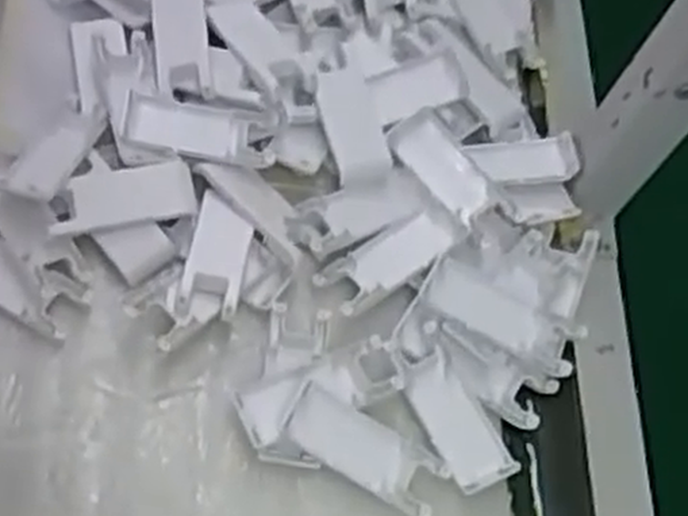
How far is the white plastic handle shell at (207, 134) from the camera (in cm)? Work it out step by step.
Endpoints: (125, 130), (272, 156)
Physical size ≈ 10.2 cm
Size in the image = √((272 - 125)² + (156 - 130)²) = 149 px
Focal length ≈ 990 px
Distance from the camera = focal length · physical size / size in the image = 990 · 10.2 / 149 = 67.8 cm
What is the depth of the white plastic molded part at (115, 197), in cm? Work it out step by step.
Endpoints: (50, 228), (196, 203)
Physical size ≈ 9.7 cm
Size in the image = √((196 - 50)² + (228 - 203)²) = 148 px
Distance from the camera = focal length · physical size / size in the image = 990 · 9.7 / 148 = 64.9 cm
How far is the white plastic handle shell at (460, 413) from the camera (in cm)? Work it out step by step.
Endpoints: (422, 359), (495, 483)
Physical size ≈ 9.1 cm
Size in the image = √((495 - 422)² + (483 - 359)²) = 144 px
Distance from the camera = focal length · physical size / size in the image = 990 · 9.1 / 144 = 62.6 cm
